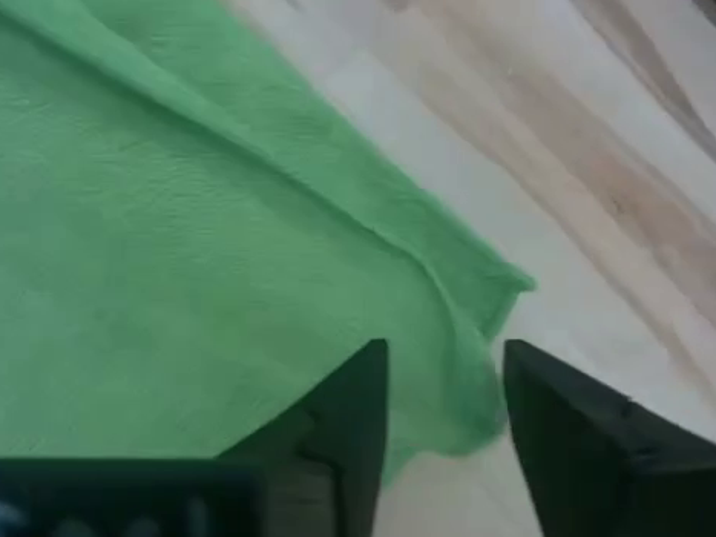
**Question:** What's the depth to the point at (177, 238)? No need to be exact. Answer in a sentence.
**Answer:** The scene depth at the point at (177, 238) is 6 inches.

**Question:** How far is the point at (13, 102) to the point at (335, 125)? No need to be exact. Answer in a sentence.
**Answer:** Between the point at (13, 102) and the point at (335, 125), the distance is 4 inches.

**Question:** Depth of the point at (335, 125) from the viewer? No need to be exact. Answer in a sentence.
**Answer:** In camera coordinates, the point at (335, 125) has a depth of 6 inches.

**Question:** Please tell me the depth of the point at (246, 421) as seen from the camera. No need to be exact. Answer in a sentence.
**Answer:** Seen from the camera, the point at (246, 421) lies at a depth of 6 inches.

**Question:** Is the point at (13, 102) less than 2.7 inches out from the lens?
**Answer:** no

